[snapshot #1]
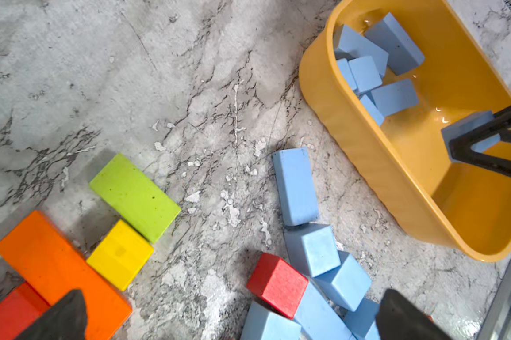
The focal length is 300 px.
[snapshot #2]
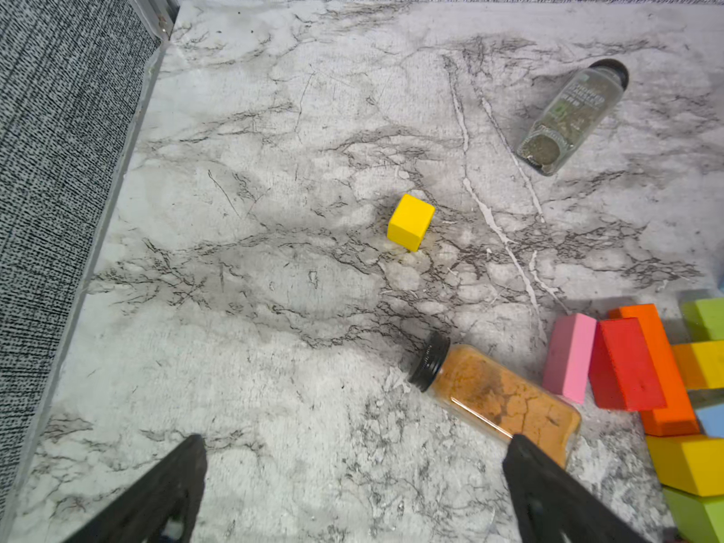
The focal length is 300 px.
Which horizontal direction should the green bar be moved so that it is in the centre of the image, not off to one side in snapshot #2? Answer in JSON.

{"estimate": "left"}

